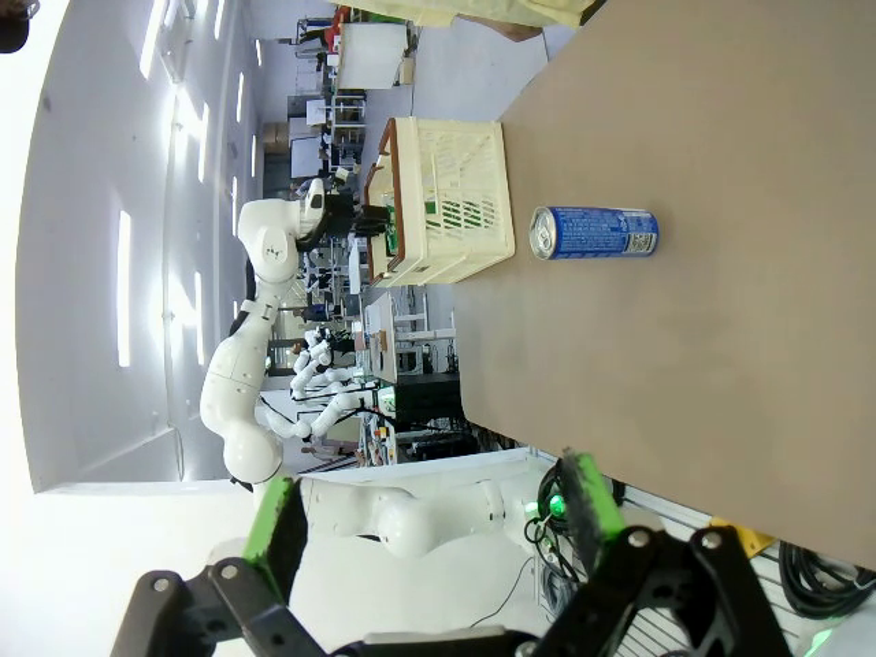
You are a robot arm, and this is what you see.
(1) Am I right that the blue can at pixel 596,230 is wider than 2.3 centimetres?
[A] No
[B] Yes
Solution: B
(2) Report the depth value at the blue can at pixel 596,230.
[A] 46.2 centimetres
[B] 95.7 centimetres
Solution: A
